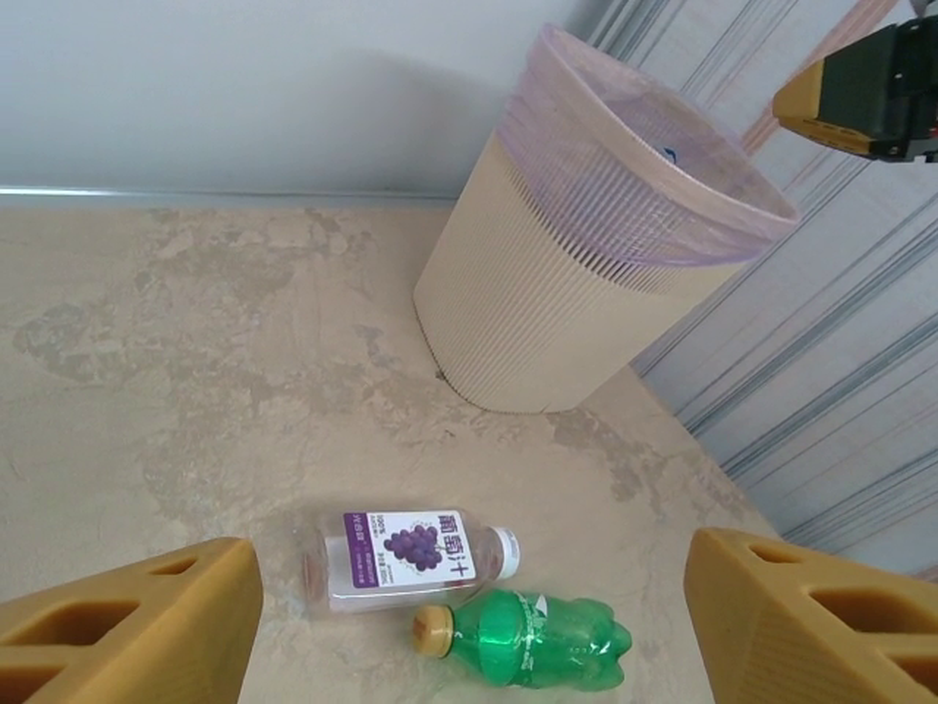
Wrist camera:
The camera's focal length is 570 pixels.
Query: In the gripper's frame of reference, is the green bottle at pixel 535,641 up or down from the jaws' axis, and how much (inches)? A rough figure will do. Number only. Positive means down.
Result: 10
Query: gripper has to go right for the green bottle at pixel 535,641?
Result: Yes
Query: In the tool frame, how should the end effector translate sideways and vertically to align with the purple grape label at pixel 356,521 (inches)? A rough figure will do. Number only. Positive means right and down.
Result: -3, 8
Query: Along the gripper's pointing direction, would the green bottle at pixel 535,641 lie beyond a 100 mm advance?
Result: Yes
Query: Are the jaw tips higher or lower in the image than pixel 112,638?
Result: Higher
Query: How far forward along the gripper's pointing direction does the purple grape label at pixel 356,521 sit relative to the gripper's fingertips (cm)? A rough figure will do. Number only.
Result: 23
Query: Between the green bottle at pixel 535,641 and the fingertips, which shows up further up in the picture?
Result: The fingertips
